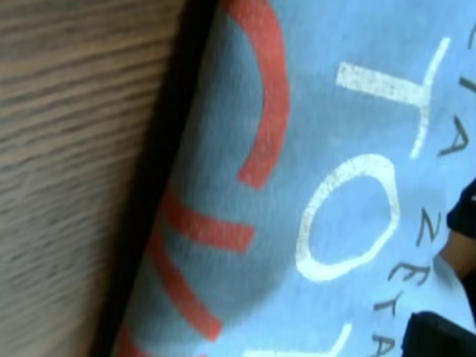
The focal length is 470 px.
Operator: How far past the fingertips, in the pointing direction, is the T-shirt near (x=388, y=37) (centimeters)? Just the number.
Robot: 4
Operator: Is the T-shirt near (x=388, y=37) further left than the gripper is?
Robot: no
